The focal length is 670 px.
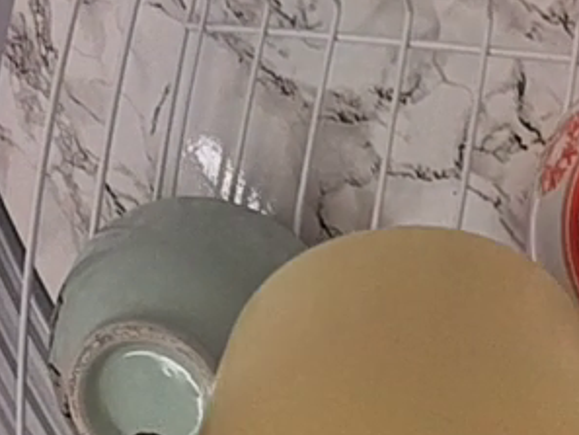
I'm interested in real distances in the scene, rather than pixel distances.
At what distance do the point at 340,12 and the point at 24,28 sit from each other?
0.672 feet

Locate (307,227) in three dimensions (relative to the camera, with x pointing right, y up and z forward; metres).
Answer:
(0.007, -0.004, 0.277)

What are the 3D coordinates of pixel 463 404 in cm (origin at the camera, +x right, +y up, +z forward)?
(2.1, -2.4, 8.1)

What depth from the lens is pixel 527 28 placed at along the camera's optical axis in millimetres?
234

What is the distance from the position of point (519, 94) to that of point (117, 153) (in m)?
0.194

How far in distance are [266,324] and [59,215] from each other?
264mm

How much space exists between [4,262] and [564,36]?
1.032 feet

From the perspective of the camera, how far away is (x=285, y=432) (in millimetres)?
83

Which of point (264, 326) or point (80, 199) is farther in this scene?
point (80, 199)

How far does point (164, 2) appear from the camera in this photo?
1.036 ft

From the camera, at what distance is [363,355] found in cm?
9.1

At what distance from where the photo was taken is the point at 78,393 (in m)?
0.203

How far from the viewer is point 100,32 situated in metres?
0.336

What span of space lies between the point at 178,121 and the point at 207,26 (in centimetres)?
4.6

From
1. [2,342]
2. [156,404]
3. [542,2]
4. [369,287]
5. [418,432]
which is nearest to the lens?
[418,432]

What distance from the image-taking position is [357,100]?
267mm

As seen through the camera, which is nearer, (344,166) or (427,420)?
(427,420)

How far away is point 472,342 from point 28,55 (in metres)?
0.342

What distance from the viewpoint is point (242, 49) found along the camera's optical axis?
0.293 metres

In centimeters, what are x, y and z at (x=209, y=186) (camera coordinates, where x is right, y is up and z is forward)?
(-3.6, 1.4, 30.0)

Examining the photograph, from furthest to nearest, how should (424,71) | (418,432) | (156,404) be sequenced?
(424,71)
(156,404)
(418,432)

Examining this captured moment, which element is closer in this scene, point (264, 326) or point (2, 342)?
point (264, 326)

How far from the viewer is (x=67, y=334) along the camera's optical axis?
0.701 feet
